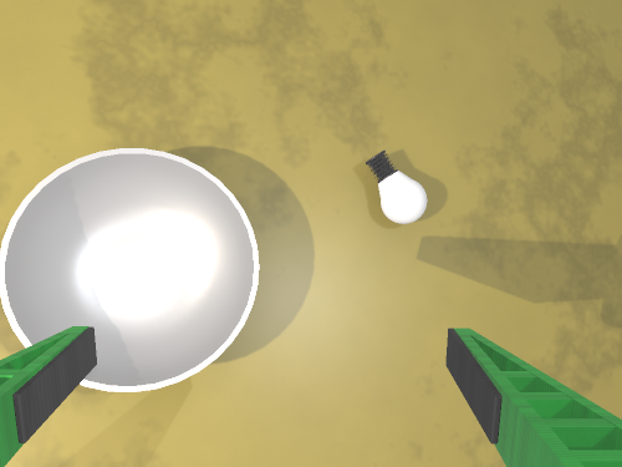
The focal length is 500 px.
estimated depth of the surface at <66, 141> (cm): 30.7
sensor-to-bulb @ <397, 191> distance (cm): 33.6
distance between the bowl @ <131, 265> and the bulb @ <397, 191> (cm): 17.5
the bowl @ <131, 265> range from camera (cm): 30.0
